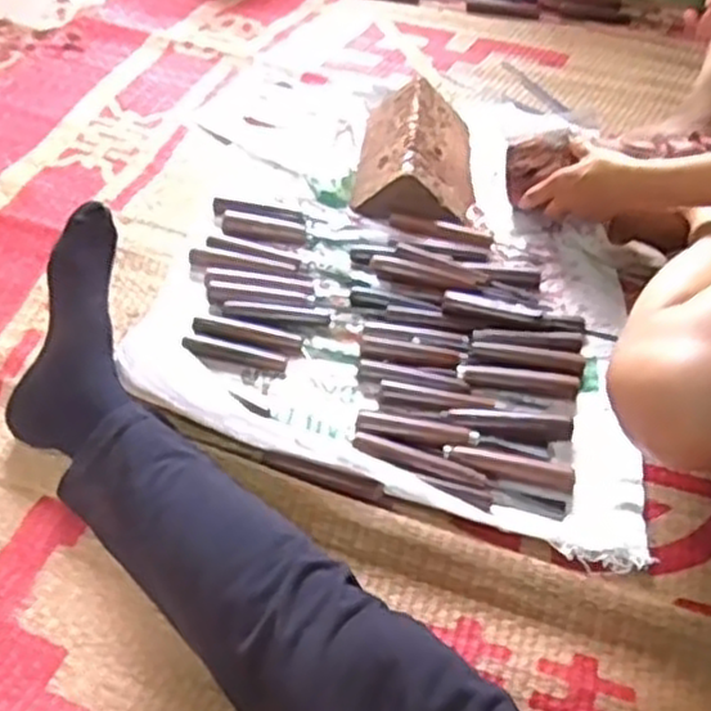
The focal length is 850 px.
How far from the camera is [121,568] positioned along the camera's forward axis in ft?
2.170

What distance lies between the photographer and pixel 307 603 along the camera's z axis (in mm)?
564

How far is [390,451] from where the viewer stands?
0.743 m

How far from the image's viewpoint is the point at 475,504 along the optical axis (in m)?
0.711

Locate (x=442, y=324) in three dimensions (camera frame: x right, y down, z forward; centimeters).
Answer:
(8.7, -3.1, 84.3)

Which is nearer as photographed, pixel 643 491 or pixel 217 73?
pixel 643 491

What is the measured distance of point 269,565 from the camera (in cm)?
58.5

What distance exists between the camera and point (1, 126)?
3.432ft

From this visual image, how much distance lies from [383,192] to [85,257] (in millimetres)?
355

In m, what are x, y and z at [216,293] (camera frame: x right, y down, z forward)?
(-0.140, -0.062, 0.860)

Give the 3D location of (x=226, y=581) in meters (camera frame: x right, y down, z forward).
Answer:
(-0.087, 0.154, 0.582)

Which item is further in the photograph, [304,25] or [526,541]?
[304,25]

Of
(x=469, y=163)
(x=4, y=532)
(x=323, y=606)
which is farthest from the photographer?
(x=469, y=163)

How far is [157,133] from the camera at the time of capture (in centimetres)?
105.0

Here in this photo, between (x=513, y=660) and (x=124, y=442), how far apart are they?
13.28 inches

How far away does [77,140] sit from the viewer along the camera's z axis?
1.025 meters

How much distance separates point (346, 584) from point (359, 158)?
58.0cm

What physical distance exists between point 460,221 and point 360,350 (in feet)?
0.728

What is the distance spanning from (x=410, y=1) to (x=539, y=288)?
2.072ft

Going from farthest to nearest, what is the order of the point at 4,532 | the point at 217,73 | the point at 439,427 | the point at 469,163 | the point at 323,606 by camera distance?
the point at 217,73 > the point at 469,163 > the point at 439,427 > the point at 4,532 > the point at 323,606

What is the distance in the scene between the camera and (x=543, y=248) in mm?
935

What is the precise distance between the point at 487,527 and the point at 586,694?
0.471 ft

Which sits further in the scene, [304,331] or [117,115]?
[117,115]
